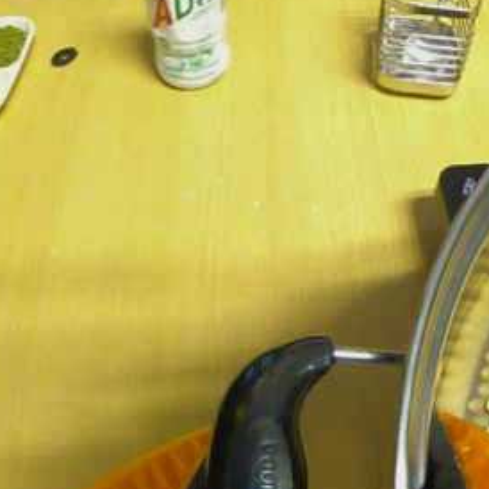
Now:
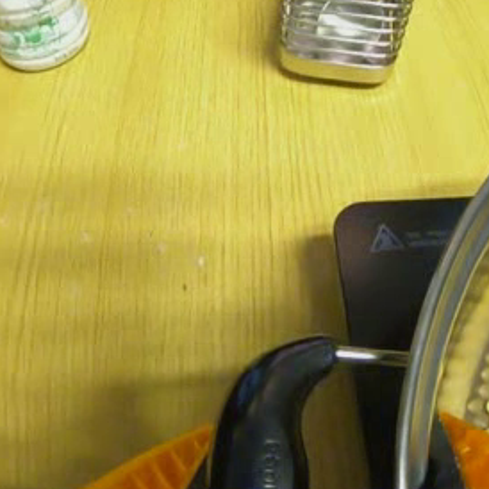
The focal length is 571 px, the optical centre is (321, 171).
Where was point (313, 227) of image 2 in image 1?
[417, 190]
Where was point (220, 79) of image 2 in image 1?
[333, 94]
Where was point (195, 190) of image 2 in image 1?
[333, 168]
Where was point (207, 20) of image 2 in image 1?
[318, 49]
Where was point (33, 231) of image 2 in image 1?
[217, 198]
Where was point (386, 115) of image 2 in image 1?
[456, 119]
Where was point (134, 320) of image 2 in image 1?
[304, 252]
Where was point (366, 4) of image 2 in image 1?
[437, 38]
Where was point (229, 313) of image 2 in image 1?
[368, 245]
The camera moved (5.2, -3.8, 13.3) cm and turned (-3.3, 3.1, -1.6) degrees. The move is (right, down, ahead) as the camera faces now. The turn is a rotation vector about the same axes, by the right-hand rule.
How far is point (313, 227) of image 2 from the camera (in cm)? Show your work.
In image 1: (417, 190)
Lens distortion: too large to triangulate
Depth ≈ 28.2 cm
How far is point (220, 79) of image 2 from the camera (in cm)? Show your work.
In image 1: (333, 94)
Lens distortion: too large to triangulate
Depth ≈ 34.5 cm
